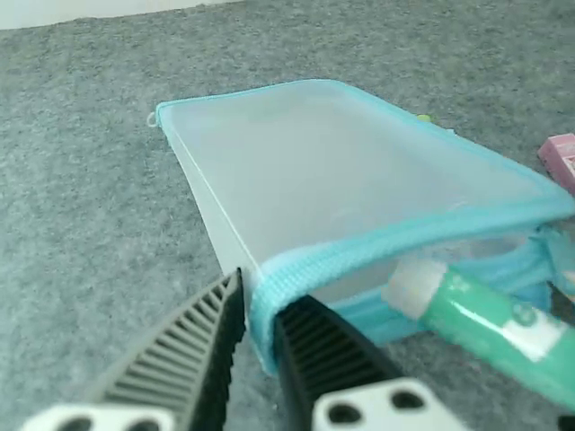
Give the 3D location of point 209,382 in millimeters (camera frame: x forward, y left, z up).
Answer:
(84, 16, -34)

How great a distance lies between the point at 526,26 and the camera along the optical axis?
345mm

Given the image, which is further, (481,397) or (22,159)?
(22,159)

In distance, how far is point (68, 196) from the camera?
25.8 centimetres

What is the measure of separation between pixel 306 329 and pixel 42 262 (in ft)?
0.636

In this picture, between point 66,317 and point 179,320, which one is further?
point 66,317

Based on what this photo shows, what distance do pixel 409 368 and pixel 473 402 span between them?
0.030 m

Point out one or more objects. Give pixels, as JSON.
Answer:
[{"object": "pouch", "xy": [360, 197]}]

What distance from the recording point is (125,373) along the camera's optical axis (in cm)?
8.5

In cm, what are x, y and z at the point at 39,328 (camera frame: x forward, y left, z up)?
(20.8, 12.6, -5.7)

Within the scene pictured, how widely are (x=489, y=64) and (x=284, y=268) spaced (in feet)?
0.958

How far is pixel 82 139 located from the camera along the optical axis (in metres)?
0.286

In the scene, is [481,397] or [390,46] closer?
[481,397]

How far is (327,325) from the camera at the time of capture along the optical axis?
3.92 inches

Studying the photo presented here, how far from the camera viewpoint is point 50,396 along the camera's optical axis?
0.189m

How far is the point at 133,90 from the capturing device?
316 mm

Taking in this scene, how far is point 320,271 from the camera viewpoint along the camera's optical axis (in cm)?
11.0

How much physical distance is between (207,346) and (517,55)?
1.127ft
